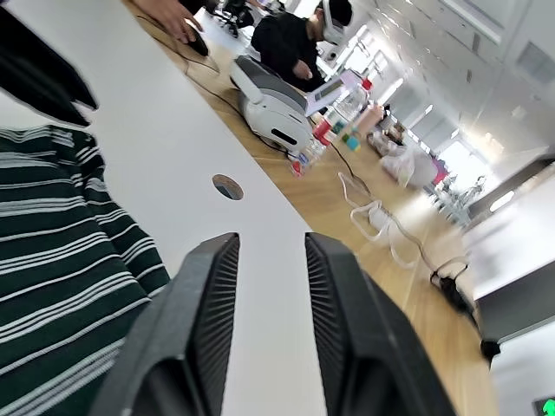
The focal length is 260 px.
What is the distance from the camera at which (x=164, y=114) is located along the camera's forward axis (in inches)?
15.68

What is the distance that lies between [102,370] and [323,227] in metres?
0.385

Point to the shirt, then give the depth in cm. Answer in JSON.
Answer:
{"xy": [60, 235], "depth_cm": 19.3}

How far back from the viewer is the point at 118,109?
341 millimetres

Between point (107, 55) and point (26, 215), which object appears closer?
point (26, 215)

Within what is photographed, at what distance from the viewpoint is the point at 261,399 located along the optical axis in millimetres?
210

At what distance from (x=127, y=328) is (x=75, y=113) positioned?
16.3 cm

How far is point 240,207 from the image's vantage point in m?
0.363

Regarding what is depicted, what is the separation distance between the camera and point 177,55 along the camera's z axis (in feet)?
1.979

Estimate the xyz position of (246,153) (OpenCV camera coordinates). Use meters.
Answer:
(-0.054, -0.128, 0.481)

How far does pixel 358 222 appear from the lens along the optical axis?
60.9 cm

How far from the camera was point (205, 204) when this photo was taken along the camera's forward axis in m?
0.320

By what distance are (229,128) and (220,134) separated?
53 millimetres

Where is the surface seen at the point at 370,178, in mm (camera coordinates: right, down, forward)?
(353, -170, 982)

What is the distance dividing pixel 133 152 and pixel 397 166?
129.6 centimetres

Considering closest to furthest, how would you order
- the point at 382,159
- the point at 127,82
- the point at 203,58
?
the point at 127,82 < the point at 203,58 < the point at 382,159

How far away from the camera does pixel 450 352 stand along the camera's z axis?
1.534ft

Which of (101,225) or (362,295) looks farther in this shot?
(101,225)
